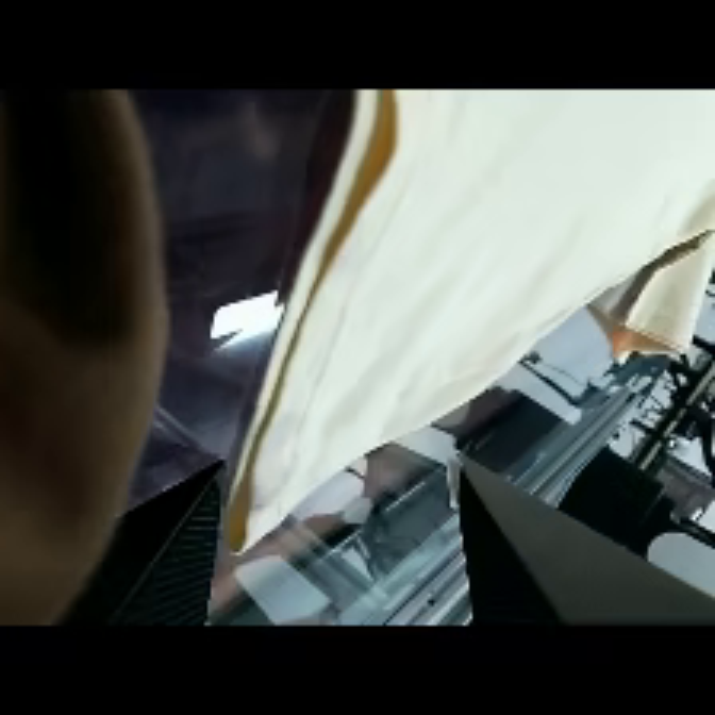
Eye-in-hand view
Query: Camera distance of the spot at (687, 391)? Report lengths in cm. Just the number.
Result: 290.8
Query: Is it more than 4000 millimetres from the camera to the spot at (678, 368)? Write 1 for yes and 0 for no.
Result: 0
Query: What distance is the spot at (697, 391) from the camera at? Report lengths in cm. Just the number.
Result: 287.1
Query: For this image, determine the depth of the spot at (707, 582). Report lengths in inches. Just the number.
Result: 27.5
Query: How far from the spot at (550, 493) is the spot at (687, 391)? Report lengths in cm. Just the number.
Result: 251.9
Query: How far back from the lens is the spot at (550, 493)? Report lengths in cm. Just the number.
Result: 67.0
